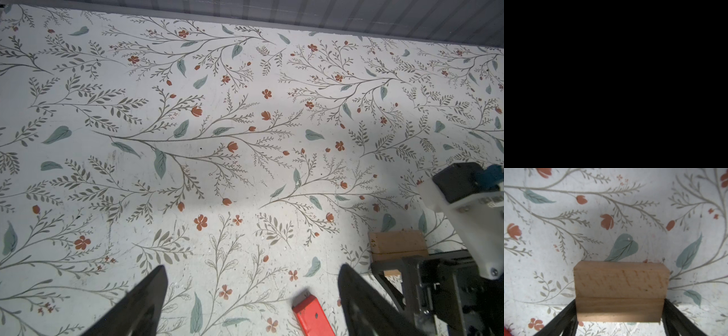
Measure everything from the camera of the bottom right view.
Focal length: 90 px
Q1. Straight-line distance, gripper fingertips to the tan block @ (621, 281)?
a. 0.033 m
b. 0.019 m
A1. a.

